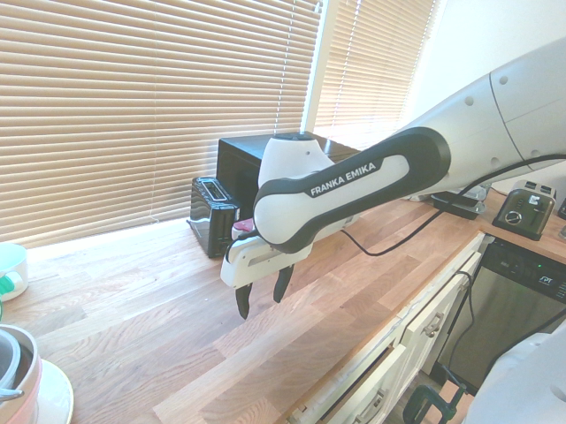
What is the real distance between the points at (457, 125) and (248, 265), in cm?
37.2
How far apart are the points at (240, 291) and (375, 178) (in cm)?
36.2
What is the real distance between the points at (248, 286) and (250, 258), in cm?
6.6
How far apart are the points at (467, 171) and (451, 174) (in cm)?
1.6
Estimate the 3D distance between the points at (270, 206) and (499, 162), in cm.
24.8
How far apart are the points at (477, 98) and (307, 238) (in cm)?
23.0
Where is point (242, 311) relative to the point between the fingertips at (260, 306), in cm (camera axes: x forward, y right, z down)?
-4.2, -3.0, -0.3
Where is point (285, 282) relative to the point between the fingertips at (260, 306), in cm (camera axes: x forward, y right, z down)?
0.4, 4.9, -4.8
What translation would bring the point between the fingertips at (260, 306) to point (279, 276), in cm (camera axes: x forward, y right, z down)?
0.3, 3.8, -6.0
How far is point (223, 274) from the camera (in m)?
0.586
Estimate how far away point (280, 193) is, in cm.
43.5
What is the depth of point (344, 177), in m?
0.386
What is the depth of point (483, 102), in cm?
33.3
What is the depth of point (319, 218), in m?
0.412
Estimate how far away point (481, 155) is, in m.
0.338
